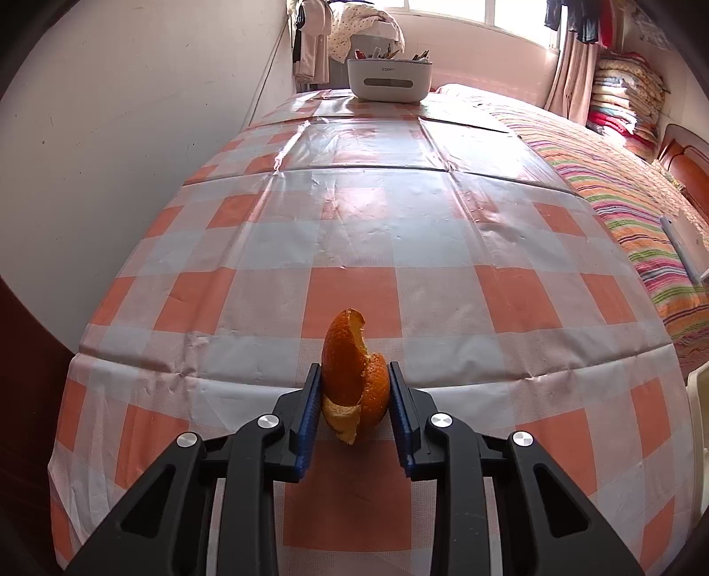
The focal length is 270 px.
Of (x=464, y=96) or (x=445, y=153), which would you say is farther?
(x=464, y=96)

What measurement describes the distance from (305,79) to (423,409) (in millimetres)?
1666

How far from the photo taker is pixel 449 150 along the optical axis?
1.053 ft

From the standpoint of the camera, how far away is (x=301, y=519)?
0.293ft

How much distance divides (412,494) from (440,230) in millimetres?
184

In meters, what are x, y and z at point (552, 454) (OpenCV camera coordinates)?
(0.104, 0.081, 0.097)

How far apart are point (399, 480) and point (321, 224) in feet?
0.61

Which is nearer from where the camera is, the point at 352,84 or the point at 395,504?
the point at 395,504

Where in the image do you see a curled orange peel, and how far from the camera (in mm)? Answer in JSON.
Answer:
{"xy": [352, 376], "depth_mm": 103}

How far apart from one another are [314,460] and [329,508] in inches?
0.97

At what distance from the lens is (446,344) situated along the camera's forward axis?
14.3cm

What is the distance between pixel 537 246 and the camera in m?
0.20

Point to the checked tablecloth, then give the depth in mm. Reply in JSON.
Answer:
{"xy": [354, 230], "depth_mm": 207}

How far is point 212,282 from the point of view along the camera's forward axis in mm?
177

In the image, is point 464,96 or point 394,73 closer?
point 394,73

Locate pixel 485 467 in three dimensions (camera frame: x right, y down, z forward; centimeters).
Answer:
(3.9, 5.0, 6.4)

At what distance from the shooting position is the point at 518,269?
0.18 m

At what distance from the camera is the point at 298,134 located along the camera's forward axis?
1.220 ft

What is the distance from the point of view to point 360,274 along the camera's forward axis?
177 mm
